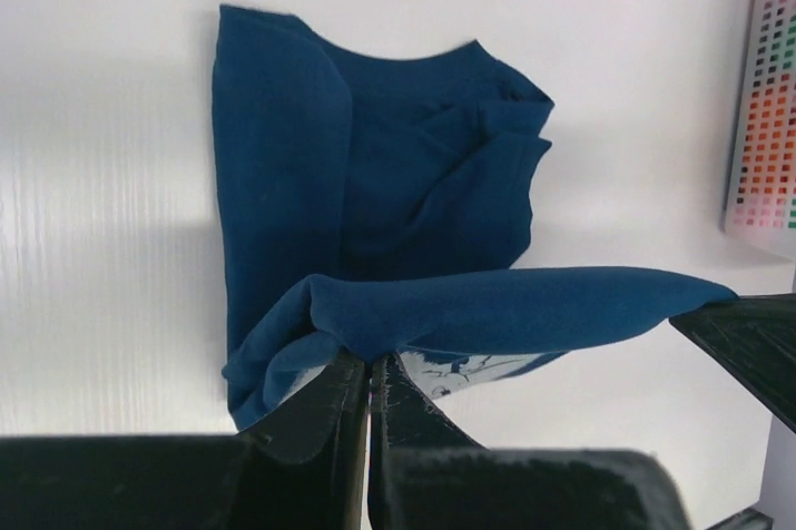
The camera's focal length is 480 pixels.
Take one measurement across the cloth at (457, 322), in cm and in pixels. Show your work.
Physical size ≈ 25.6 cm
Opposite edges: (230, 360), (707, 281)
Size in pixels = √((707 - 230)² + (360 - 281)²) = 483 px
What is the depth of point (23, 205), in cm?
23.0
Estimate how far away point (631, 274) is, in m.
0.208
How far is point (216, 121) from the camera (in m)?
0.259
